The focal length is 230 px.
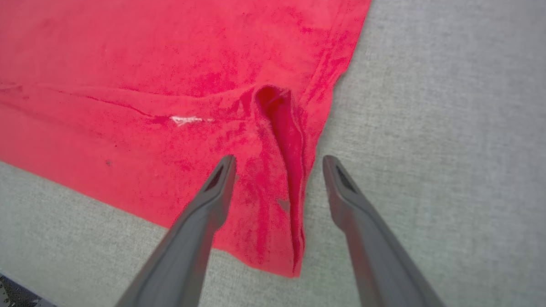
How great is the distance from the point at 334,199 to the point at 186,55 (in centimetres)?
13.3

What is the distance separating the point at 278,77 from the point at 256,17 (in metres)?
0.048

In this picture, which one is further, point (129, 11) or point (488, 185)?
point (129, 11)

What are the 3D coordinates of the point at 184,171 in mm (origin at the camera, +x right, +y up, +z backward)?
(-55, -11, -139)

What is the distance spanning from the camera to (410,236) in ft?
0.384

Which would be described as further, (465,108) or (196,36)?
(196,36)

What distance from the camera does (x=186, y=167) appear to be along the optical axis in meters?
0.139

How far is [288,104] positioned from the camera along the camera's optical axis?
0.420ft

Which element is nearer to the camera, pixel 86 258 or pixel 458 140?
pixel 458 140

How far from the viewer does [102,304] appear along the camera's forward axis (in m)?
0.140

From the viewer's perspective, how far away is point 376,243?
0.066 meters

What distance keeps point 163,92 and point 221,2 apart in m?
0.077

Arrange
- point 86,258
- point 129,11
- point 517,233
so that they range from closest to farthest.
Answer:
1. point 517,233
2. point 86,258
3. point 129,11

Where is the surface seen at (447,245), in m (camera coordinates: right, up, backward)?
(0.091, -0.048, -0.114)

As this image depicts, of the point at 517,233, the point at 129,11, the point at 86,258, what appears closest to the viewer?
the point at 517,233

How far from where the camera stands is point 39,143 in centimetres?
15.6

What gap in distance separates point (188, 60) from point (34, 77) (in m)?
0.130

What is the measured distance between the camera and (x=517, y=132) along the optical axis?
11.8cm

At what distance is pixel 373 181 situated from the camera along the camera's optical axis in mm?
123

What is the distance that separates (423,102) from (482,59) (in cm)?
4.9

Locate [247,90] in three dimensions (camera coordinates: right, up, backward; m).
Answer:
(-0.015, 0.037, -0.131)

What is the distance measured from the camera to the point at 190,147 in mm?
139

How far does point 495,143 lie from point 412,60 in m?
0.066
